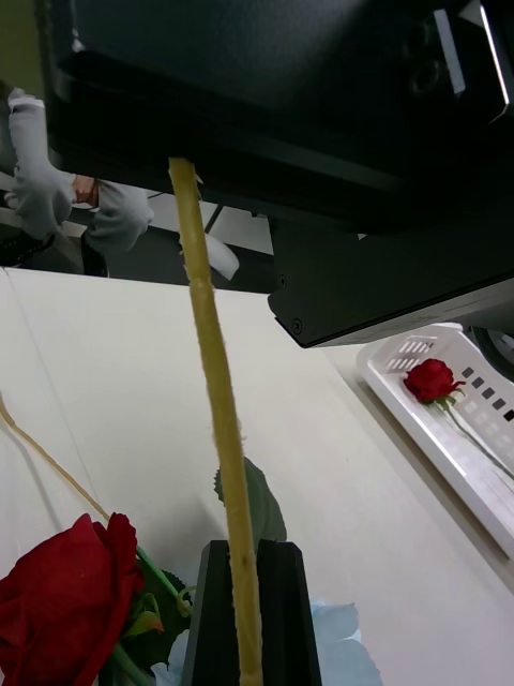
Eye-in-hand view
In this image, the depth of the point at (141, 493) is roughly 322mm.
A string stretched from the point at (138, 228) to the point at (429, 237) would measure 1315mm.
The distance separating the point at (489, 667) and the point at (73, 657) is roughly 386mm.
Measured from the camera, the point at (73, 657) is 188mm away.
